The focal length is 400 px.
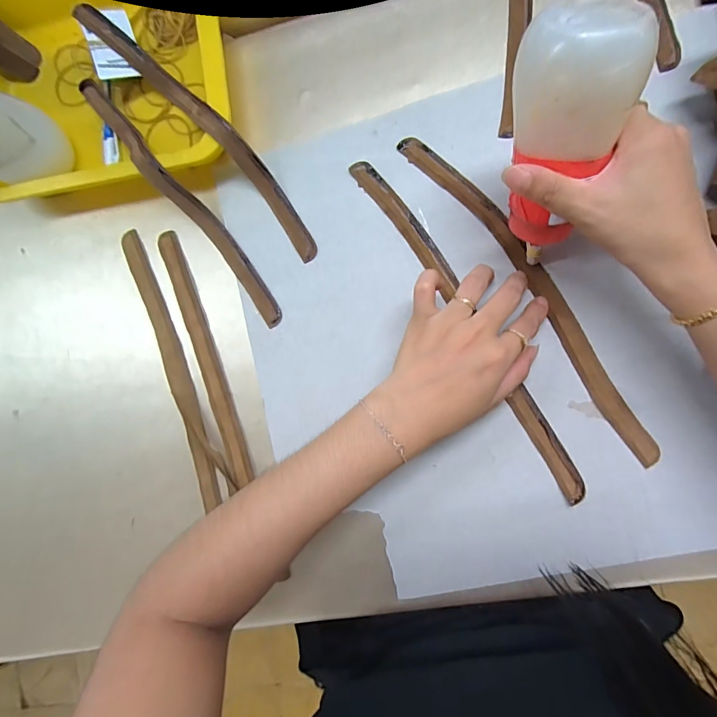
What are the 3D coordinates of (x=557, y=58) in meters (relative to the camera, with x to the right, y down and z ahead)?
(0.102, -0.154, 0.200)

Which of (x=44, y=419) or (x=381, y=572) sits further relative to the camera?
(x=44, y=419)

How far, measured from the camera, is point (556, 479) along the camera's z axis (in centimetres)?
31.7

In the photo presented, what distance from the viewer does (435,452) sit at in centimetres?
33.8

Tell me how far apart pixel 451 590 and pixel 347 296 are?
0.26 metres

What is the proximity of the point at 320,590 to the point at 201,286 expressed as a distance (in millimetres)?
291

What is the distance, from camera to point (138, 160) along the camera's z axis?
34.4 cm

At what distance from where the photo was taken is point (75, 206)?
1.350 ft

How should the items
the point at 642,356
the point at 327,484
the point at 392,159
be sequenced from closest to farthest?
the point at 327,484
the point at 642,356
the point at 392,159

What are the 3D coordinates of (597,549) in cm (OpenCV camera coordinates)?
(18.3, 14.6, 31.0)

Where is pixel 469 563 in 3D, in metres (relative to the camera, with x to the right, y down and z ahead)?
(0.090, 0.164, 0.330)

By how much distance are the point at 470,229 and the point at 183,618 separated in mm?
341

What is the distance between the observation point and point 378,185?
0.34 meters

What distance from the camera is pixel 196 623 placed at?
25.5cm

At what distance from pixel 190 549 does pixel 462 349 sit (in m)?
0.22

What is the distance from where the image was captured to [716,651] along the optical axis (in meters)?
0.94

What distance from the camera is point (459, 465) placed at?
33.3 cm

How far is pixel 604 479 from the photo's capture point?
0.31 meters

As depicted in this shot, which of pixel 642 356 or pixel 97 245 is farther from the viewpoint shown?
pixel 97 245

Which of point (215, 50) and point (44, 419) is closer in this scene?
point (215, 50)

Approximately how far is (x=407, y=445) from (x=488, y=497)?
105 mm

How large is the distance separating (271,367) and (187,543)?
0.15 m

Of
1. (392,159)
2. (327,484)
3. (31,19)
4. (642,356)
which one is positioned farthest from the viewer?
(31,19)
